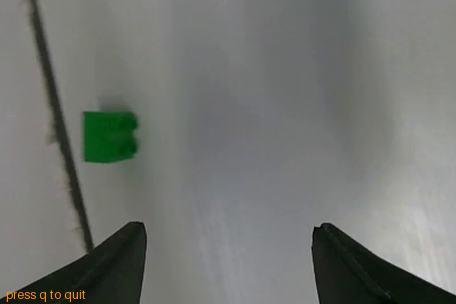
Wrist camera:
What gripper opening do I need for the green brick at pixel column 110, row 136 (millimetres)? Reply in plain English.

A grasp on the green brick at pixel column 110, row 136 requires a jaw opening of about 35 mm.

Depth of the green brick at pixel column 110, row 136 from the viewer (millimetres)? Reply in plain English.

The green brick at pixel column 110, row 136 sits 273 mm from the camera.

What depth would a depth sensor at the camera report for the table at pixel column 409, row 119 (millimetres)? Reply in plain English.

Measured from the camera, the table at pixel column 409, row 119 is 253 mm away.

